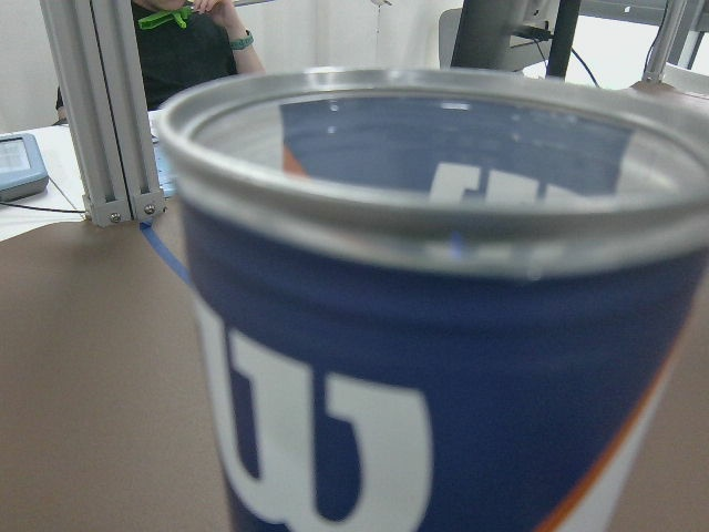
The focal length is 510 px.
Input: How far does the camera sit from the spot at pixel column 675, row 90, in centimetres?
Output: about 111.4 centimetres
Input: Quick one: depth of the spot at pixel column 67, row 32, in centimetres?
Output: about 39.9 centimetres
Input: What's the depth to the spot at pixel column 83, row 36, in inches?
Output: about 16.0 inches
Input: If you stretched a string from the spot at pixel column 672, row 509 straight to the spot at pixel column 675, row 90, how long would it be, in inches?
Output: about 44.3 inches
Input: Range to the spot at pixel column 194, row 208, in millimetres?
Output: about 181 millimetres
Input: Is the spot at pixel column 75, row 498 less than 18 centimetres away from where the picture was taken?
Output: no
